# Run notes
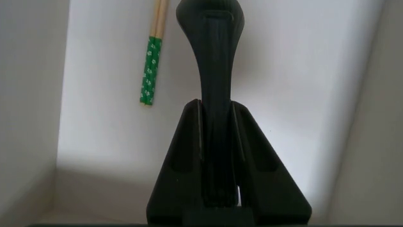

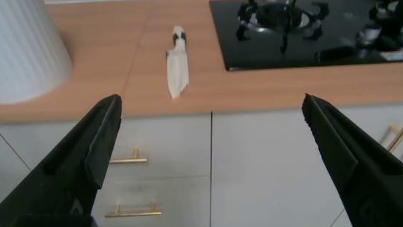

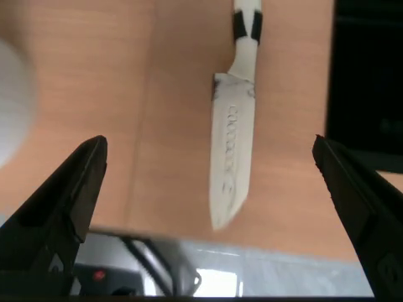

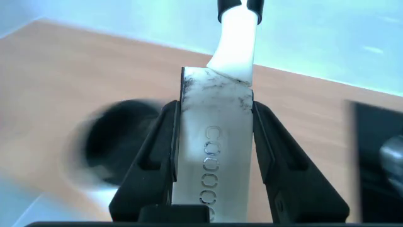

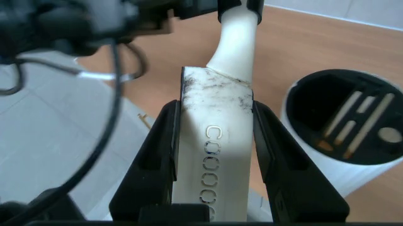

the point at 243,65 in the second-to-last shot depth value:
13.0 cm.
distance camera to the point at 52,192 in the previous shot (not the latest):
40.8 cm.
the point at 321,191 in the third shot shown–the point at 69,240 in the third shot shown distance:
23.3 cm.
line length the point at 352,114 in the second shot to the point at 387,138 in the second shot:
14.2 cm.
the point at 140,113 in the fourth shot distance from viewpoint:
31.9 cm.
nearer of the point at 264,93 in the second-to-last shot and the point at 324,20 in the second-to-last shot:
The point at 324,20 in the second-to-last shot.
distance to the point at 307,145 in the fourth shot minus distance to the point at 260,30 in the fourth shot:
-7.8 cm.
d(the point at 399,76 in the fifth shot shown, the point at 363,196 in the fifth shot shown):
29.5 cm.
